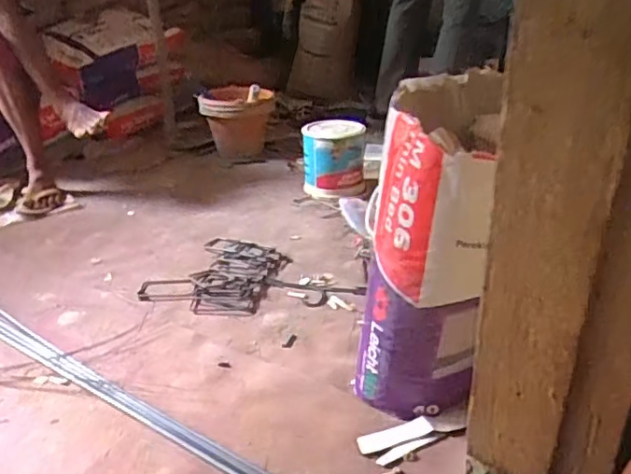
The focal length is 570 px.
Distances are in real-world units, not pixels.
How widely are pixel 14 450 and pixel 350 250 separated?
816mm

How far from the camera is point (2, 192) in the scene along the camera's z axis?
1.74m

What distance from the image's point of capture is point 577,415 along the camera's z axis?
468mm

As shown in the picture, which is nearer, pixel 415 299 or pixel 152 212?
pixel 415 299

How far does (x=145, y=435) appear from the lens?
831mm

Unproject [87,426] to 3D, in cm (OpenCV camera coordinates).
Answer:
(-34.6, 28.8, 85.8)

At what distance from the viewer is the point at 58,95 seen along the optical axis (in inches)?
65.58

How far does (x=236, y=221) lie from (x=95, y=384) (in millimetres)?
676

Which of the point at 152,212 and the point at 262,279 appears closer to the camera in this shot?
the point at 262,279

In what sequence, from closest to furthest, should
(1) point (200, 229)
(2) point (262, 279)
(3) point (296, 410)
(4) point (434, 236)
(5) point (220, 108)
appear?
(4) point (434, 236)
(3) point (296, 410)
(2) point (262, 279)
(1) point (200, 229)
(5) point (220, 108)

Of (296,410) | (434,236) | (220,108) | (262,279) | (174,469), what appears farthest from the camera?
(220,108)

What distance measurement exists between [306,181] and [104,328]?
84.7 cm

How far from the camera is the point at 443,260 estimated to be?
682 mm

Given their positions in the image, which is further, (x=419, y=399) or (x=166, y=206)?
(x=166, y=206)

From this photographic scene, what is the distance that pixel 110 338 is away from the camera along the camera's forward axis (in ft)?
3.42

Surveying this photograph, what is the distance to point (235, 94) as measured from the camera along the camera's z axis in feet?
6.62

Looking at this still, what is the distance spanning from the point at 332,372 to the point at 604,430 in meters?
0.54

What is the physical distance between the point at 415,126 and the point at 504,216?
25.6 centimetres

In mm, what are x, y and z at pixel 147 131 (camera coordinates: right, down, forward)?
(-631, -397, 2121)

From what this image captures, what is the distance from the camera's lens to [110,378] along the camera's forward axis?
0.93m

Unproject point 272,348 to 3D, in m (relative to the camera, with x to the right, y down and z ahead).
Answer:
(-0.079, 0.203, 1.032)

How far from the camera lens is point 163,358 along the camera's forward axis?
0.99 m

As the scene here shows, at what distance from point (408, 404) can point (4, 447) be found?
0.60 metres
